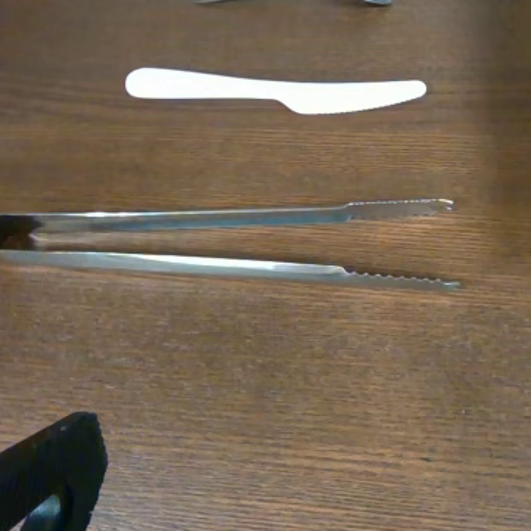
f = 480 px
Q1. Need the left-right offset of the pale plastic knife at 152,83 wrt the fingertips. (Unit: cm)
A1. 10.9 centimeters to the left, more or less.

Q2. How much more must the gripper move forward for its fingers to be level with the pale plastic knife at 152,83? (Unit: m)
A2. Roughly 0.235 meters.

